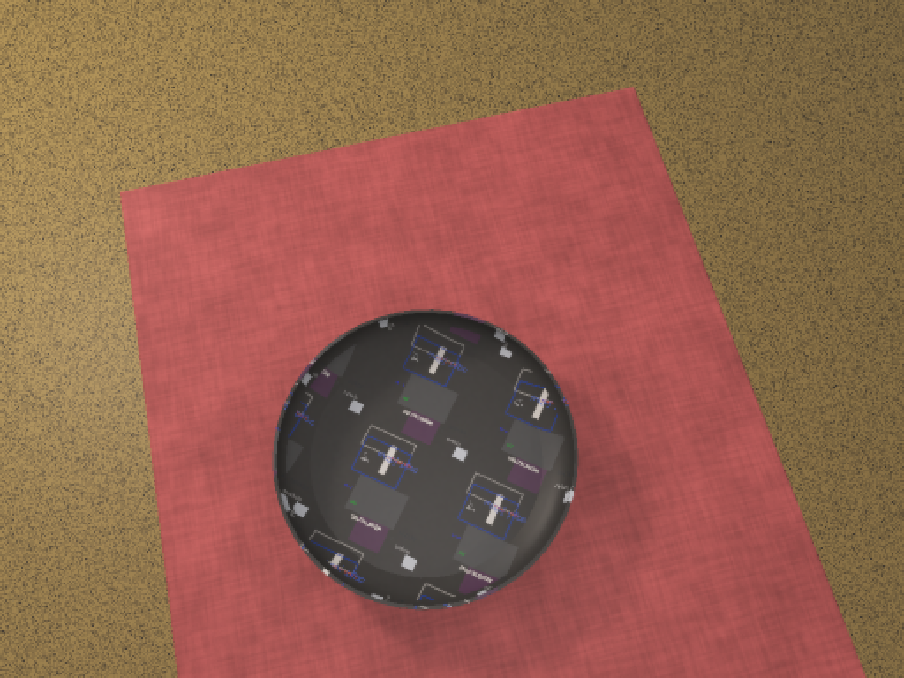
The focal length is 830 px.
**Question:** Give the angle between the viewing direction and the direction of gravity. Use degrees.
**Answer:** 21

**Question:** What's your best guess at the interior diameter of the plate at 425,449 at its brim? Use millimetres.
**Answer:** 271

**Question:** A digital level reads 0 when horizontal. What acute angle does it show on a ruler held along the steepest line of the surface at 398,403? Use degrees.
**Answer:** 0

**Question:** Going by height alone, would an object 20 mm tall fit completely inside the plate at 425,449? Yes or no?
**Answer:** yes

